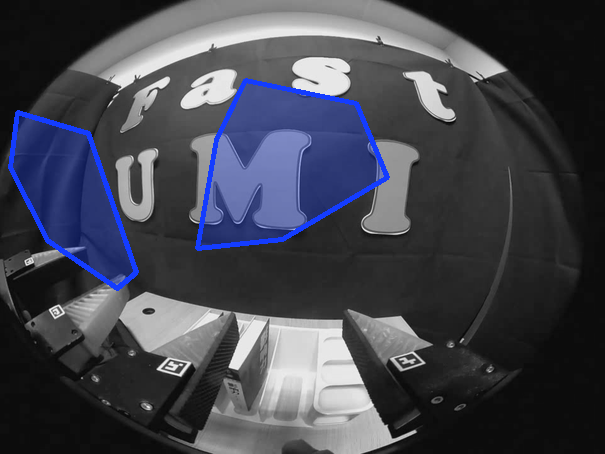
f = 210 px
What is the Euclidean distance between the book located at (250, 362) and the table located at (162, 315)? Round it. 22 inches
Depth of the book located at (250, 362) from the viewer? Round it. 9 inches
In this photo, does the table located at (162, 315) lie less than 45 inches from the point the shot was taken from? Yes
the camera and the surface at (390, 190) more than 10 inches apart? Yes
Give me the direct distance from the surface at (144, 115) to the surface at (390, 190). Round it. 38 inches
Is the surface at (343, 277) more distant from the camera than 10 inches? Yes
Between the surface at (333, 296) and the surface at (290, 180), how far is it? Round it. 17 inches
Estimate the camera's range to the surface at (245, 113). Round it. 19 inches
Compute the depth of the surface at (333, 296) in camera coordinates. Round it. 24 inches
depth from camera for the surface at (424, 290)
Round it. 23 inches
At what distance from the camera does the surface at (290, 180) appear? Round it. 20 inches
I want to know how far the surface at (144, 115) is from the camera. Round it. 20 inches
